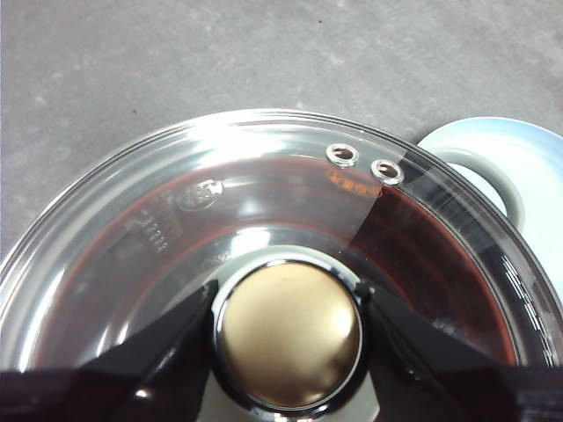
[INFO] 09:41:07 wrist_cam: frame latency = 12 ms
1. The round knob at x=288, y=331 vs the lid at x=265, y=202: is the first one nearer the camera? (Y/N)
Y.
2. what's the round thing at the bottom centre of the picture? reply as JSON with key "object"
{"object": "lid knob"}
3. Which of these two is further from the camera: the spot at pixel x=350, y=344, the spot at pixel x=410, y=240?
The spot at pixel x=410, y=240.
4. Would you say the spot at pixel x=476, y=204 lies more than 10 centimetres from where the camera is? (Y/N)
Y.
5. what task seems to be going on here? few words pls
handling a glass lid by its knob
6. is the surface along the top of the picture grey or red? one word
Grey
7. camera to the spot at pixel x=225, y=171 distance pls
Give it in centimeters.
Roughly 20.4 centimetres.
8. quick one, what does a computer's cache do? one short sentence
It keeps frequently used data close by so it can be accessed faster.
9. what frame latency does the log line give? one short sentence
The frame latency is 12 ms.
